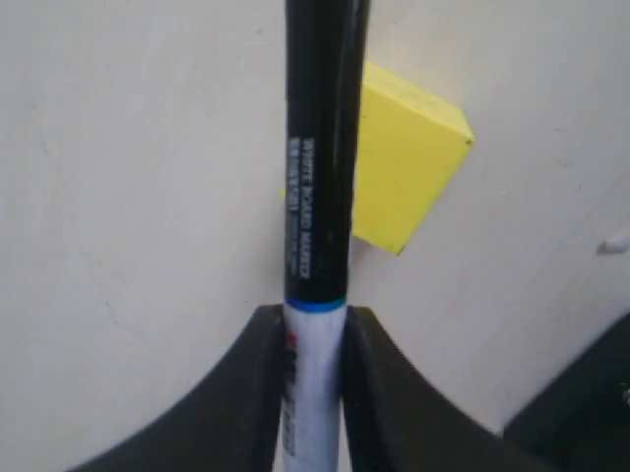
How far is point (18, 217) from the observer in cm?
32.6

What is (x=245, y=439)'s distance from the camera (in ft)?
0.214

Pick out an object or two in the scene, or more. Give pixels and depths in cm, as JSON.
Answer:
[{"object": "yellow cube", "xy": [406, 161], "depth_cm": 19.7}, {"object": "long black cap", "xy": [321, 147], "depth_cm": 9.0}]

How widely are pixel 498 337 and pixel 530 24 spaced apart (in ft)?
0.568

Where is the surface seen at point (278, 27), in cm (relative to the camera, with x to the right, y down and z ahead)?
(-1.8, -9.5, 24.6)

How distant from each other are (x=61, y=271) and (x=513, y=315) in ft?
0.966

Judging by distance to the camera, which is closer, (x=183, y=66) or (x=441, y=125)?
(x=441, y=125)

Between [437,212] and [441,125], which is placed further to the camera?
[437,212]

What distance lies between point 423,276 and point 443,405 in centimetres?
21.2

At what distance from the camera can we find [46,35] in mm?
273

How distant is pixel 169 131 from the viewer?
0.280m

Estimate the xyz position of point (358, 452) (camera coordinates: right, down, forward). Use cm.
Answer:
(0.8, 4.5, 9.1)

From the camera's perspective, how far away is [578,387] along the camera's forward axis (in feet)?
0.909

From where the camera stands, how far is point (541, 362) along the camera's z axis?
289 millimetres

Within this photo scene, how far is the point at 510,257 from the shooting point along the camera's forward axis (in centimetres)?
26.8

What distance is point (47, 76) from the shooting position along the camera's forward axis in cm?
28.2

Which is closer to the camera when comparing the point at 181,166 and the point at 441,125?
the point at 441,125

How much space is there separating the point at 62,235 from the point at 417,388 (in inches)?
12.01
